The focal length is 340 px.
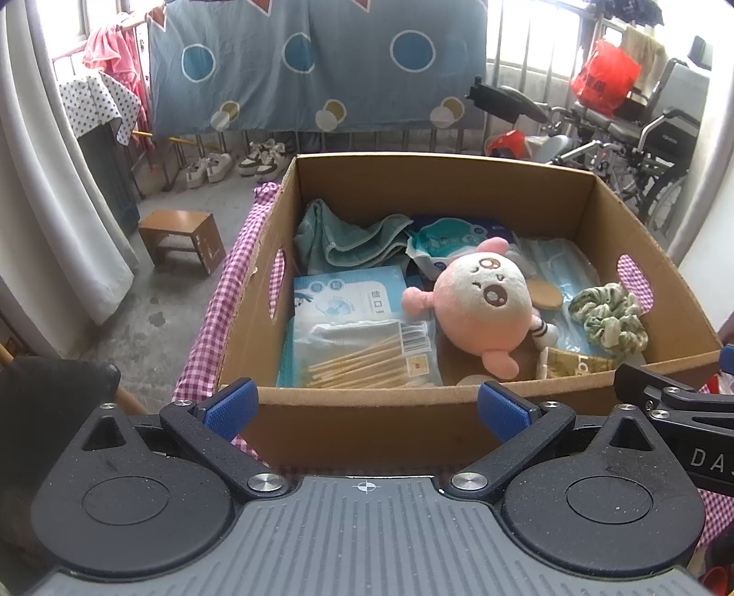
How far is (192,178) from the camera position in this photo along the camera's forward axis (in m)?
1.49

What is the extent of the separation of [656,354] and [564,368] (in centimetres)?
12.0

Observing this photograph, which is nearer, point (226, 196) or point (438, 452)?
point (438, 452)

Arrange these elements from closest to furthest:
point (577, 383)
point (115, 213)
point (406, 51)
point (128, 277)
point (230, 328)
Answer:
point (577, 383) < point (230, 328) < point (128, 277) < point (115, 213) < point (406, 51)

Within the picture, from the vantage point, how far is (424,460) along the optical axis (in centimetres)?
21.0

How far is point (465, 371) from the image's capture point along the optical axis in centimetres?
27.2

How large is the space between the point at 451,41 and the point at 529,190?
1358 millimetres

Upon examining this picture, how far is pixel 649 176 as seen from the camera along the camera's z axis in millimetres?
830

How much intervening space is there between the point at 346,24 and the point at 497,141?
854 mm

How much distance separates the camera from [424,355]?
0.881 feet

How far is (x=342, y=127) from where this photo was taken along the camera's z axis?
154.8 cm

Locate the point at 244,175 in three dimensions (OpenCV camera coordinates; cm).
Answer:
(-61.1, -62.8, 154.5)

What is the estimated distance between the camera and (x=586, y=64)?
2.911ft

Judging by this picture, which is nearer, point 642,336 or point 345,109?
point 642,336

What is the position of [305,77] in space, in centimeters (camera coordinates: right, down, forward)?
(-29.5, -105.2, 134.3)

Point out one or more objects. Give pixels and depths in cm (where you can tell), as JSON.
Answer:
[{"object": "green scrunchie", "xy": [610, 319], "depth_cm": 25.4}, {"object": "pink checked cloth", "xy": [211, 321], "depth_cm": 30.2}, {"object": "pink round plush toy", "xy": [482, 303], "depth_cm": 25.4}, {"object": "teal towel", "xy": [349, 239], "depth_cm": 36.2}, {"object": "small wooden stool", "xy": [184, 239]}, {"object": "open cardboard box", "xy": [610, 216], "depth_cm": 31.6}]

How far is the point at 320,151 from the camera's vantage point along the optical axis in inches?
65.97

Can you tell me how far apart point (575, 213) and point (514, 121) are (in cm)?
95.4
